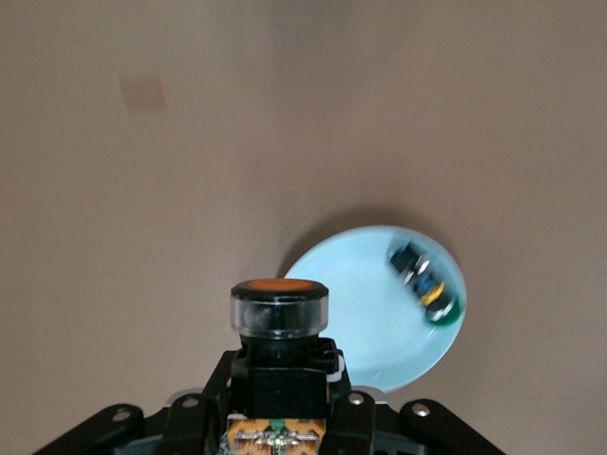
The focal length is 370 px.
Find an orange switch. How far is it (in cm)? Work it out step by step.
Pixel: (280, 317)
Endpoints: (230, 309), (327, 309)
Span in pixels = 327 - 230 = 97 px
Actual span ≈ 3.5 cm
Depth = focal length · actual span / span in pixels = 370 · 3.5 / 97 = 13.4 cm
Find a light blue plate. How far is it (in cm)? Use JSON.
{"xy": [365, 317], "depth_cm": 36.1}
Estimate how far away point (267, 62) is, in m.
0.272
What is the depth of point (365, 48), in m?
0.274
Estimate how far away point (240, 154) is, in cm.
29.6
